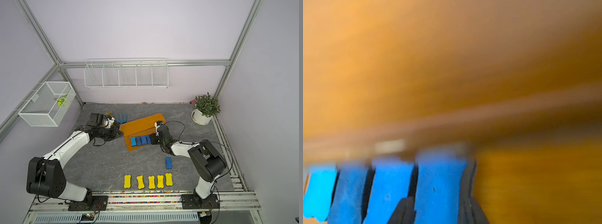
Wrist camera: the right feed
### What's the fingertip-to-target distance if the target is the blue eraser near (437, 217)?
3.2 cm.

